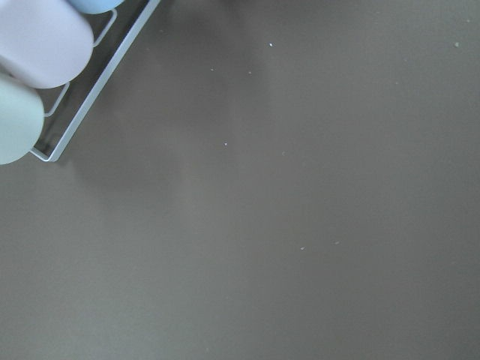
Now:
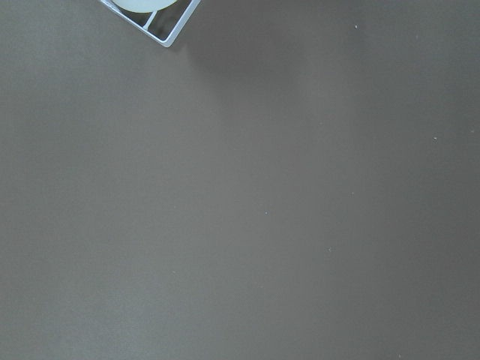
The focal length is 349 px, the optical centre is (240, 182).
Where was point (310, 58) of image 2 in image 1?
[184, 172]
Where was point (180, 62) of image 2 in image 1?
[67, 174]
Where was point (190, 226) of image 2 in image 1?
[81, 323]
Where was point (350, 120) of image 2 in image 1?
[223, 229]
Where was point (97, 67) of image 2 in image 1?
out of view
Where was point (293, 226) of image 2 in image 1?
[174, 326]
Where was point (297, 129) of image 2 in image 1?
[175, 237]
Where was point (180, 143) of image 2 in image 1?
[69, 248]
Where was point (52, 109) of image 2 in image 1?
out of view
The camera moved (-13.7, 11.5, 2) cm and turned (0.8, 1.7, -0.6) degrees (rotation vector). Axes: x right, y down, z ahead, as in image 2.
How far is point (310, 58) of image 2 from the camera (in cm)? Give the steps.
In image 1: (184, 172)
Lens distortion: small
Without the rotation = (184, 172) rotated by (-0.8, -1.7, 0.6) degrees = (173, 176)
Disparity in x = 173 - 310 = -137 px
Pixels from centre = 173 - 240 = -67 px
Depth = (focal length * move right - pixels from centre * move ahead) / disparity = (349 * (-13.7) - (-67) * 2) / (-137) = (-4781.3 - (-134)) / (-137) = -4647.3 / (-137) = 33.9 cm
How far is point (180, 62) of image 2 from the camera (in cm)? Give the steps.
In image 1: (67, 174)
Lens distortion: small
Without the rotation = (67, 174) rotated by (-0.8, -1.7, 0.6) degrees = (54, 177)
Disparity in x = 54 - 180 = -126 px
Pixels from centre = 54 - 240 = -186 px
Depth = (focal length * move right - pixels from centre * move ahead) / disparity = (349 * (-13.7) - (-186) * 2) / (-126) = (-4781.3 - (-372)) / (-126) = -4409.3 / (-126) = 35.0 cm
